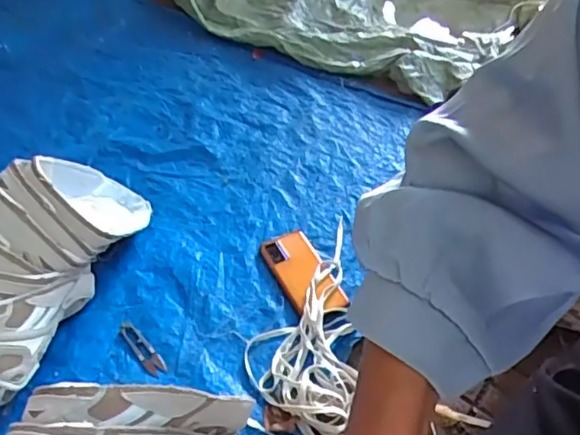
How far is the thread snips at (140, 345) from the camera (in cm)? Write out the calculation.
Opposite edges: (123, 321), (165, 372)
Actual size across the view ~ 9.0 cm
Size in the image = sqrt((165 - 123)**2 + (372 - 321)**2) = 66 px
Focal length ~ 570 px
Distance from the camera = focal length * actual size / size in the image = 570 * 9.0 / 66 = 77.7 cm
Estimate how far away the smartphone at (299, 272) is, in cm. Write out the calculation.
Opposite edges: (278, 236), (327, 311)
Actual size across the view ~ 13.5 cm
Size in the image = sqrt((327 - 278)**2 + (311 - 236)**2) = 90 px
Distance from the camera = focal length * actual size / size in the image = 570 * 13.5 / 90 = 85.5 cm
